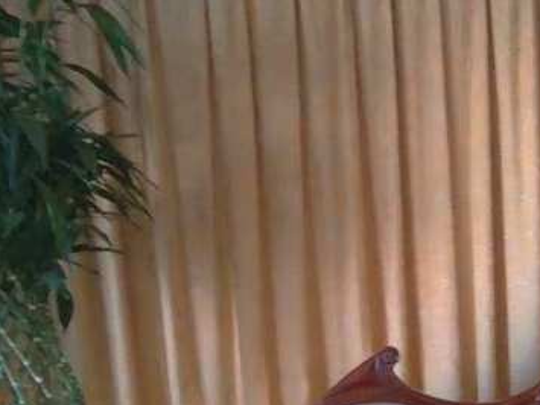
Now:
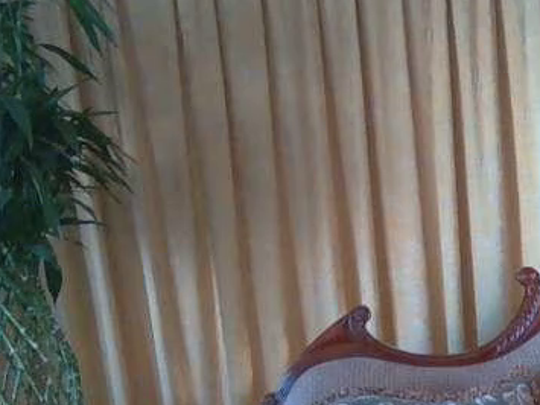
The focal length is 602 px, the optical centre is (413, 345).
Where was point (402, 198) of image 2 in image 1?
[435, 233]
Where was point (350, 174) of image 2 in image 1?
[381, 206]
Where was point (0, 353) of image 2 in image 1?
[1, 387]
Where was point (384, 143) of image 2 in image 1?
[417, 175]
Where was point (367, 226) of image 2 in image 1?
[397, 260]
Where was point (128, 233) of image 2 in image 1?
[147, 262]
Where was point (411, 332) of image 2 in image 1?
[441, 377]
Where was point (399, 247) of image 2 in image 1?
[430, 284]
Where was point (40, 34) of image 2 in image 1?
[66, 54]
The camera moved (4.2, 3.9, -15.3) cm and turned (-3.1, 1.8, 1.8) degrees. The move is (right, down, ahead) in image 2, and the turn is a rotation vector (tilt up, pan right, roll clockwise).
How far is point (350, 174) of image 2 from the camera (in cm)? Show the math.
Match in image 1: (381, 206)
Lens distortion: small
Corrected for the turn = (381, 206) rotated by (3.1, -1.8, -1.8) degrees = (356, 172)
Shift in x = 356 − 350 = 6 px, too small to triangulate
Estimated depth ≈ 240.5 cm
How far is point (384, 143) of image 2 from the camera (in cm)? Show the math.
Match in image 1: (417, 175)
Lens distortion: small
Corrected for the turn = (417, 175) rotated by (3.1, -1.8, -1.8) degrees = (392, 139)
Shift in x = 392 − 384 = 8 px, too small to triangulate
Estimated depth ≈ 239.4 cm
